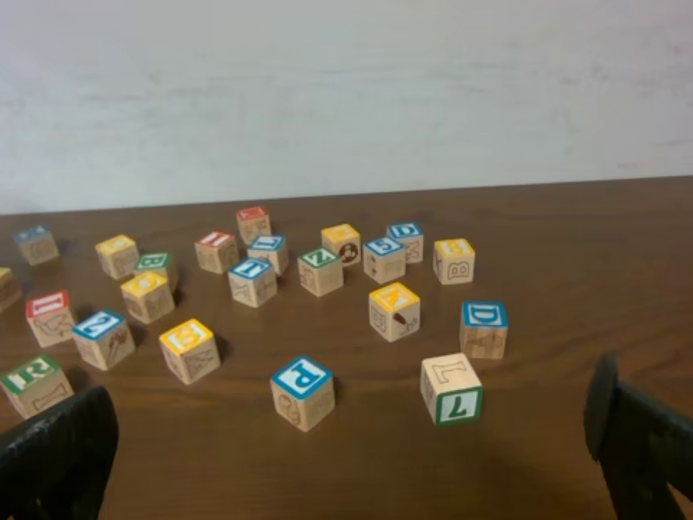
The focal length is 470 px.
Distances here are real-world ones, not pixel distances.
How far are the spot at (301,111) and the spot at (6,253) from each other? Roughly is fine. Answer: 376 millimetres
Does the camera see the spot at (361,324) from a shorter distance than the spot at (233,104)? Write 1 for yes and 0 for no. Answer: 1
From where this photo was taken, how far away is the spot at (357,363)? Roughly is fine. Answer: 353 millimetres
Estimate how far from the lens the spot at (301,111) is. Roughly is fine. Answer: 572 millimetres
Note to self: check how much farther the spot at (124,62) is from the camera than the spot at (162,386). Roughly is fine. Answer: 194 millimetres
